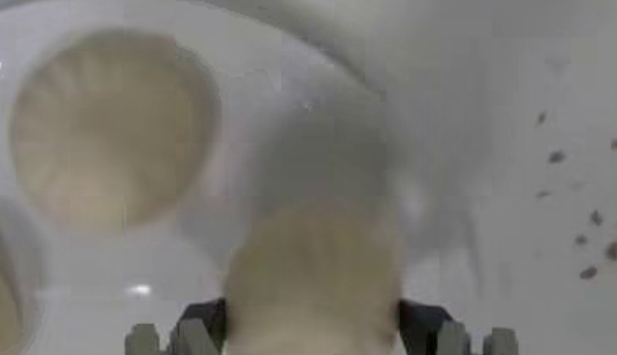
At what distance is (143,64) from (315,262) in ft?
0.366

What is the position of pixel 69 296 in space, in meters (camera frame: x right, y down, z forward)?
(-0.111, 0.056, 0.248)

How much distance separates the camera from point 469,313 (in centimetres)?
27.6

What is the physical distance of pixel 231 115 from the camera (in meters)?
0.252

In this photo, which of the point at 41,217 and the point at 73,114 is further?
the point at 41,217

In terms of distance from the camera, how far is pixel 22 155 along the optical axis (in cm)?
22.5

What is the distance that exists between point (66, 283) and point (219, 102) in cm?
11.0

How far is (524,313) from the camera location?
287 millimetres

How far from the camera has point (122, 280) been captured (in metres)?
0.252

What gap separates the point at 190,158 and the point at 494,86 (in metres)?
0.161

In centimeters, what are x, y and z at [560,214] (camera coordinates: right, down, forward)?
(13.3, 2.0, 29.2)

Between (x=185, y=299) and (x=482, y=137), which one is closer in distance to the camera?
(x=185, y=299)

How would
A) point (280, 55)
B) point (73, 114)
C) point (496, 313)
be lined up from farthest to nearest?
point (496, 313), point (280, 55), point (73, 114)

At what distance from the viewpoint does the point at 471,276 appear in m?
0.278

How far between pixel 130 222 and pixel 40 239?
46 mm

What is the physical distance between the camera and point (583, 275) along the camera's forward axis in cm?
29.4

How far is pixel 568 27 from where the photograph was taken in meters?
0.296

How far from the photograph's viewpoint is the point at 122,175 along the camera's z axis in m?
0.226

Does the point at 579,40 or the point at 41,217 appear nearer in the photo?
the point at 41,217

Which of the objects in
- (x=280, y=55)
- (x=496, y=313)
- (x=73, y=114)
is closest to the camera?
(x=73, y=114)

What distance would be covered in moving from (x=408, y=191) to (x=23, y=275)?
0.599 ft

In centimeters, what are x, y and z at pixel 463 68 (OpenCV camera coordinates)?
(8.0, -5.6, 28.6)

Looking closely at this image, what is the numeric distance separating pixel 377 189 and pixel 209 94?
3.56 inches
